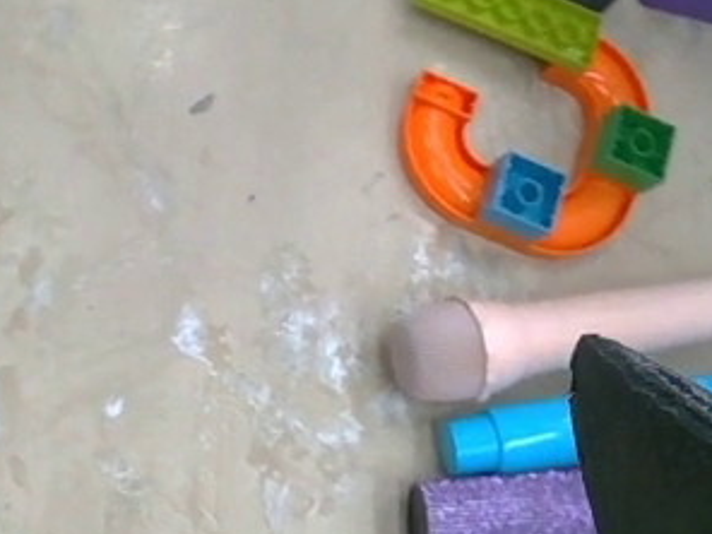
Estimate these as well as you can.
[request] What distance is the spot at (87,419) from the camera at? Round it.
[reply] 0.46 meters
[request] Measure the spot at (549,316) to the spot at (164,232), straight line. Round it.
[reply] 0.18 meters
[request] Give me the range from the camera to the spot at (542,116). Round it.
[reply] 0.56 meters
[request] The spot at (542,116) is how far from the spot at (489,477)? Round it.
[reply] 0.19 meters
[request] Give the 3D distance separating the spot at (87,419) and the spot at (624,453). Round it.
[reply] 0.36 meters
